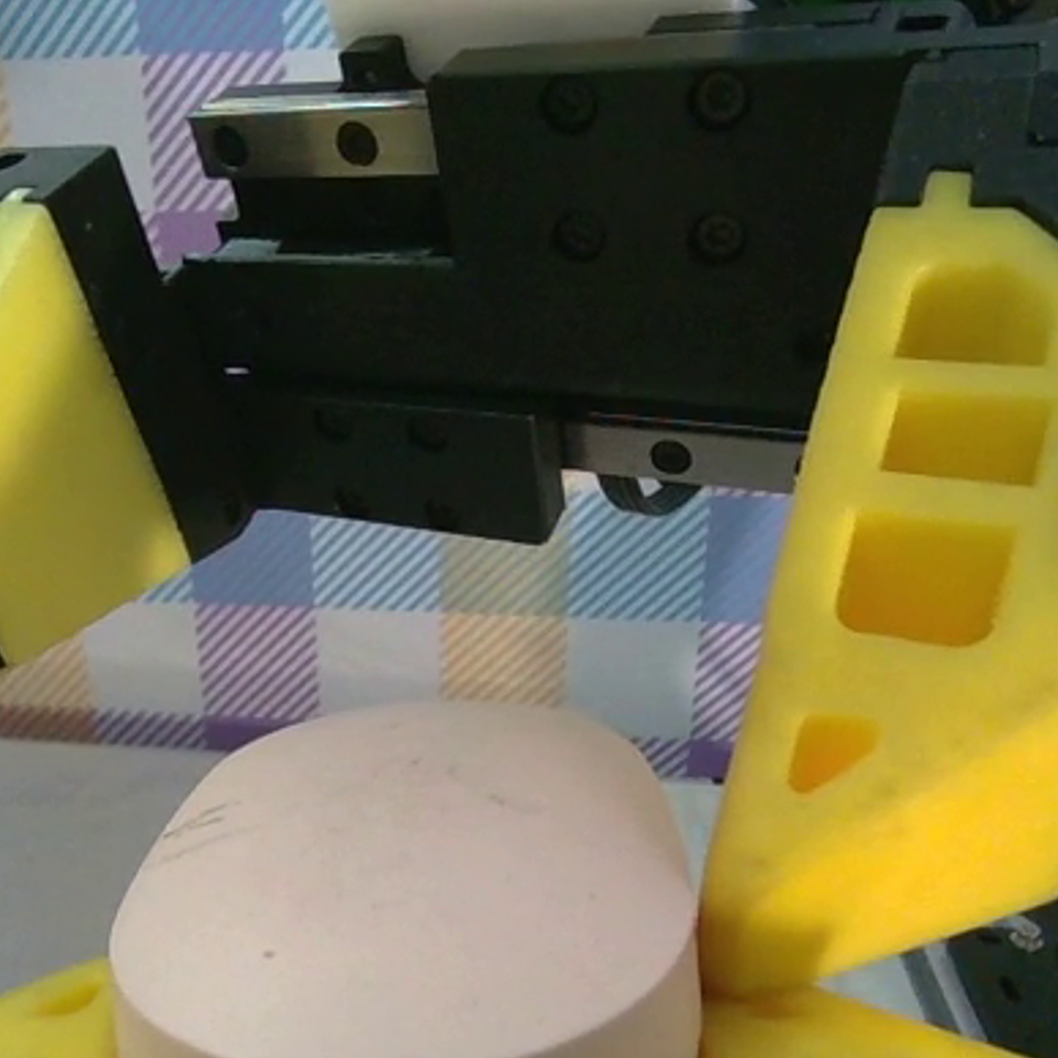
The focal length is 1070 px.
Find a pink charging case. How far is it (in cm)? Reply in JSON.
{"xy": [404, 933], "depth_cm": 6.5}
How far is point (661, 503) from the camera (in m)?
0.160
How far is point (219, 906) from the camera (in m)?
0.069
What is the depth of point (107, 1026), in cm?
7.2
